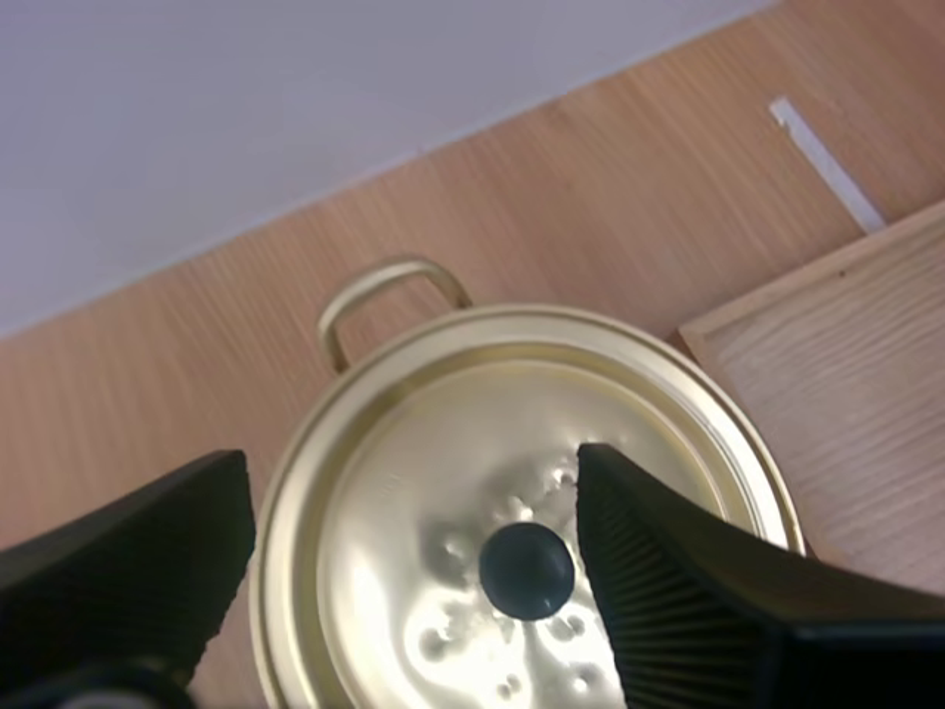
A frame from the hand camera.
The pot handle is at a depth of 190 millimetres.
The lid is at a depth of 189 millimetres.
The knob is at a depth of 154 millimetres.
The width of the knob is 26 millimetres.
